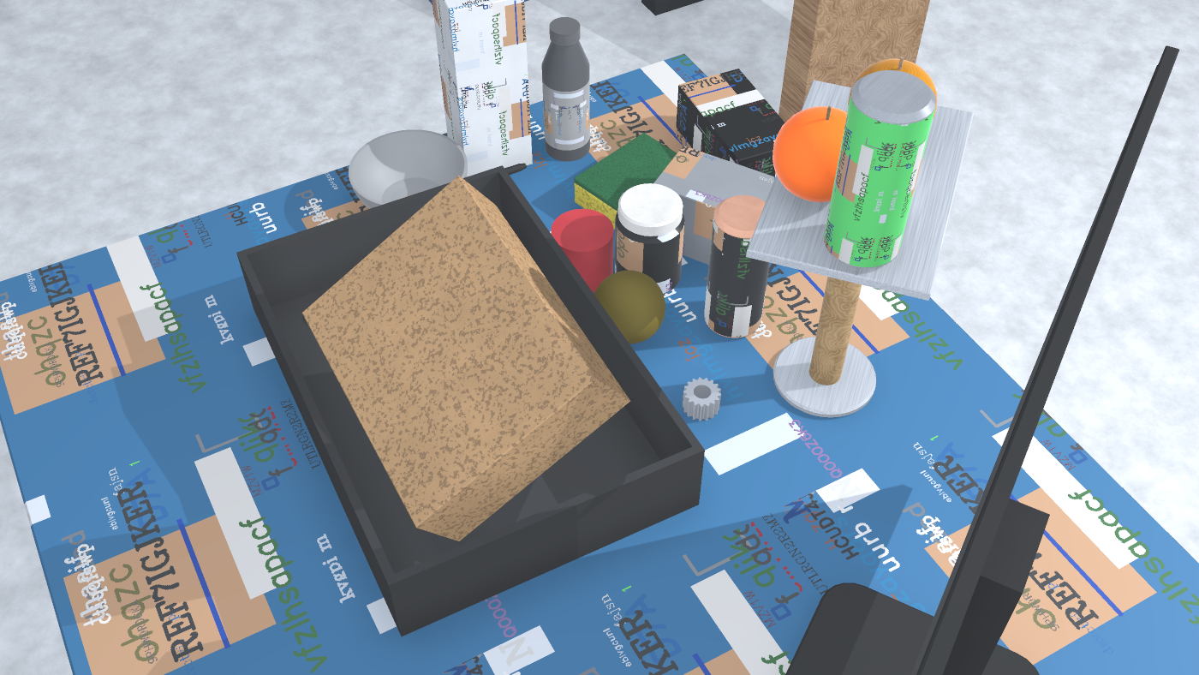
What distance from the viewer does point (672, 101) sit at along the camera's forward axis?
4.473 feet

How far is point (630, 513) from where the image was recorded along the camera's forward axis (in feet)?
3.16

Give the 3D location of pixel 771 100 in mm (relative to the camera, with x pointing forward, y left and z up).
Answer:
(2735, -382, 527)

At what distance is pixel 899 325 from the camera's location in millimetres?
1140

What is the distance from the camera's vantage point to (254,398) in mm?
1080

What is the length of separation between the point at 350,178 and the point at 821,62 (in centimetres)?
151.1

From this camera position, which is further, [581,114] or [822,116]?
[581,114]

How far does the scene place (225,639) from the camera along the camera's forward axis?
925mm

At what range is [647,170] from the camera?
123.5cm

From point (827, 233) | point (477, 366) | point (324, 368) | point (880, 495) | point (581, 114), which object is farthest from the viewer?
point (581, 114)

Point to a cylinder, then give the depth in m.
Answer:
[587,243], 1.132 m

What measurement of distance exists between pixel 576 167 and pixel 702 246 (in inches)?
7.43

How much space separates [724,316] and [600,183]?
209mm

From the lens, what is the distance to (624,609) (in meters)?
0.94

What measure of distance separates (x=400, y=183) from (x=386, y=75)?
161.6 centimetres

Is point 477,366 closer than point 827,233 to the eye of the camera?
No

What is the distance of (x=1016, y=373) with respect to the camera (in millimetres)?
2207

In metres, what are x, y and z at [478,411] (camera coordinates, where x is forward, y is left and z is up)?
(0.904, 0.089, -0.055)

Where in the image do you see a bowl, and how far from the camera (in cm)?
(404, 165), 126.9 cm
